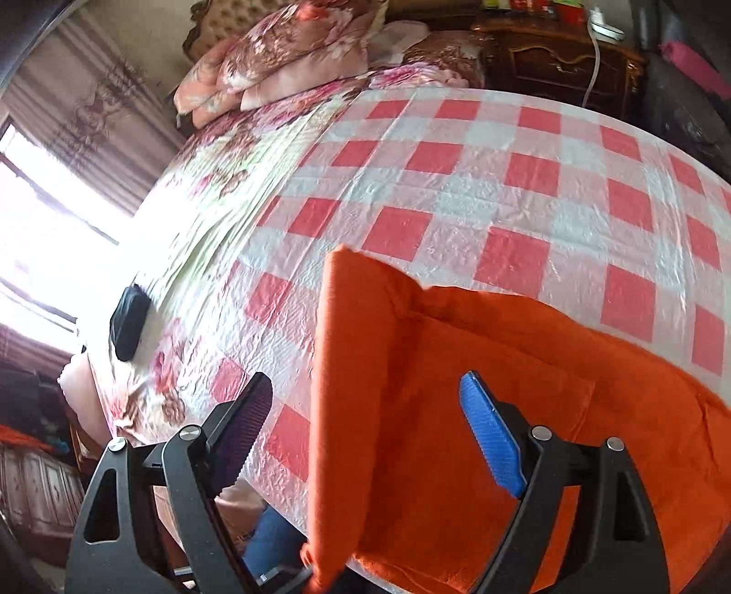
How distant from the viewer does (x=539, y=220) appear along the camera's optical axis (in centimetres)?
21.0

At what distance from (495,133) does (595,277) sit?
0.669ft

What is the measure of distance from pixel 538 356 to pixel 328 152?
36.8cm

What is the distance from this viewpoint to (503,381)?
164mm

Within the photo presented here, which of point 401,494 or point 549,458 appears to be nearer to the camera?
point 549,458

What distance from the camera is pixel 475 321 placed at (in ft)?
0.61

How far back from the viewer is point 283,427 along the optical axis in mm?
237

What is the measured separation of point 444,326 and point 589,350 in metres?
0.11

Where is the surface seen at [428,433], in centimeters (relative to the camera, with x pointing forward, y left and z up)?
(17.3, -4.1, -8.7)

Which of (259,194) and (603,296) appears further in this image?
(259,194)

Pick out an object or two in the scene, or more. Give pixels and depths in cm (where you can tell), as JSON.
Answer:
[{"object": "dark wooden nightstand", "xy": [558, 60]}, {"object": "pants", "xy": [457, 433], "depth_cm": 16.6}]

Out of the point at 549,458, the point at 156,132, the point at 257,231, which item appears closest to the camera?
the point at 549,458

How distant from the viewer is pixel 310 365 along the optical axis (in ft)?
0.82

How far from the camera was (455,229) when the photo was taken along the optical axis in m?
0.24

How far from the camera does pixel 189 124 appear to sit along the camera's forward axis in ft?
4.86

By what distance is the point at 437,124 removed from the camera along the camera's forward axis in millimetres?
304

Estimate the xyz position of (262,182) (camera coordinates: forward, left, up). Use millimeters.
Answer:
(635, 266, 310)

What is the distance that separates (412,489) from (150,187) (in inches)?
101.15
